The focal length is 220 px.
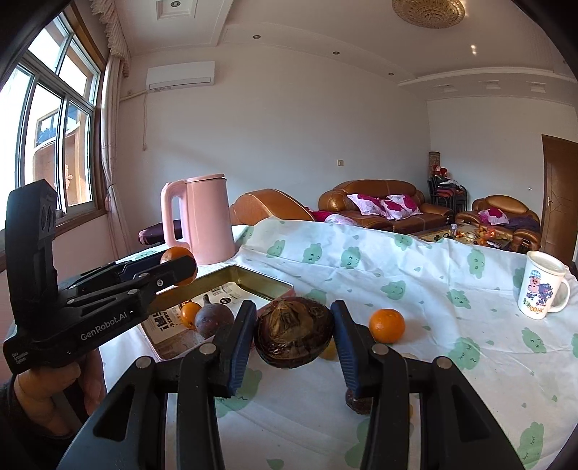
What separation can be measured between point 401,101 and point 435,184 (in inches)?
67.78

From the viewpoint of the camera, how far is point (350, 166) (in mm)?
3003

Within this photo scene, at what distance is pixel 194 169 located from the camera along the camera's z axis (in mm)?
2186

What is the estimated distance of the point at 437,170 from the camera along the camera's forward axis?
342.4 cm

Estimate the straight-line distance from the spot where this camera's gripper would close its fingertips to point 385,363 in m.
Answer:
0.07

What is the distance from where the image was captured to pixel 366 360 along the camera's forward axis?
70mm

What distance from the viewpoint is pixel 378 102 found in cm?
291.7

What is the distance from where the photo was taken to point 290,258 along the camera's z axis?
1.717ft

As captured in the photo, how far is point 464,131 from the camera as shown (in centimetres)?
285.4

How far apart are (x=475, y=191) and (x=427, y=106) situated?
6.986ft

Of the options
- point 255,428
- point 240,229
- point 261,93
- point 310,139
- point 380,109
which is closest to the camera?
point 255,428

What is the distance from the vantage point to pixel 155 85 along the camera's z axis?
1589mm

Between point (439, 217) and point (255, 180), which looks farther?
point (439, 217)

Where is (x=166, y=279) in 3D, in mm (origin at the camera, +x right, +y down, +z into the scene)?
(-92, 22, 143)

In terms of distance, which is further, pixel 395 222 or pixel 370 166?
pixel 370 166

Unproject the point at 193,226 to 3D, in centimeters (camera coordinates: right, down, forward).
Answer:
(-23.5, -5.4, 49.1)

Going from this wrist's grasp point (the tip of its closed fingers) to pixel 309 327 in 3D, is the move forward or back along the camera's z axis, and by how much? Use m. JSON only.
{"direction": "back", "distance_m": 0.030}

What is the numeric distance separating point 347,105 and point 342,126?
39.4 cm

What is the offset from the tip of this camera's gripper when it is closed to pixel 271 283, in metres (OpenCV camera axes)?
(-0.033, 0.017, 0.209)

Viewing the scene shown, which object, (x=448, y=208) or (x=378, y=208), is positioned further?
(x=448, y=208)

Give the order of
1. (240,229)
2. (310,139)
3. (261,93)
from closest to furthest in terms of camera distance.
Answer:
(240,229), (261,93), (310,139)

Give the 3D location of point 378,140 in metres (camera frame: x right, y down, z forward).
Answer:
(1.399, -1.755, 3.097)

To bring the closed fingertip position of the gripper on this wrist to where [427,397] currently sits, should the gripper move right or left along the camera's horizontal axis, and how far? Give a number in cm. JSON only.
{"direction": "right", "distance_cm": 4.6}

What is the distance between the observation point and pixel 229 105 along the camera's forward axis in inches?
83.49

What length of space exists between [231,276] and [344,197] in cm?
249.1

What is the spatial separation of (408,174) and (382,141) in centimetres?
84.4

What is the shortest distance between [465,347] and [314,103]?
3.14 metres
